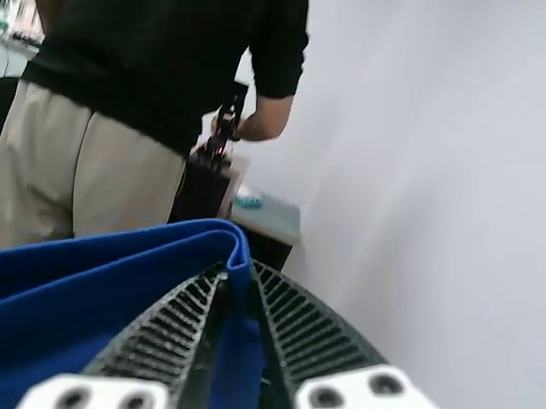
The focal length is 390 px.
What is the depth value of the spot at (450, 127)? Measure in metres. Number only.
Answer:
1.027
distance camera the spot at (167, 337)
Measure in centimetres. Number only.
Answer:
9.2
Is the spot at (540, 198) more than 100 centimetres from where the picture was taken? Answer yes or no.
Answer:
no
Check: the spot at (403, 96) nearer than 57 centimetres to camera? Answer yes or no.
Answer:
no
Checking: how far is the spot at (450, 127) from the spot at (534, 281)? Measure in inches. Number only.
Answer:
20.3
